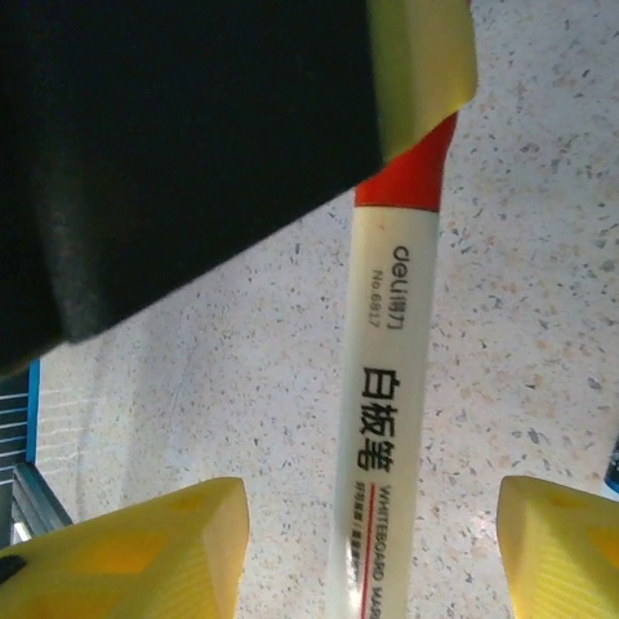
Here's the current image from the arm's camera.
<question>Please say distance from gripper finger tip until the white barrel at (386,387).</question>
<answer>~0.9 in.</answer>
